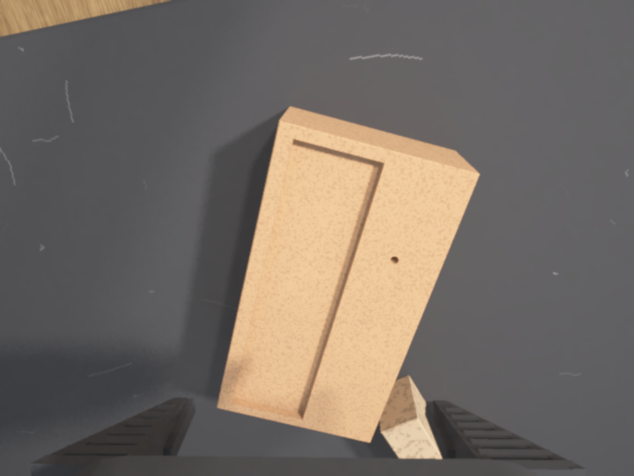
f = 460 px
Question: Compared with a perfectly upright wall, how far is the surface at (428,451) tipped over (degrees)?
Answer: 90

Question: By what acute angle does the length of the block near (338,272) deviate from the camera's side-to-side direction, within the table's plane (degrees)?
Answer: 76

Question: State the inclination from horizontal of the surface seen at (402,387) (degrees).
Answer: 90

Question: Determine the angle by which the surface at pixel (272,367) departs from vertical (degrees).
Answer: 90

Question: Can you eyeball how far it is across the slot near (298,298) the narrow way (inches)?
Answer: 1.6

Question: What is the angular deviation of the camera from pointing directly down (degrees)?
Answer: 23

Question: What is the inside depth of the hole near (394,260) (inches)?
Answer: 0.3

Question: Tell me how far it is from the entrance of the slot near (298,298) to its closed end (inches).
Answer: 0.2

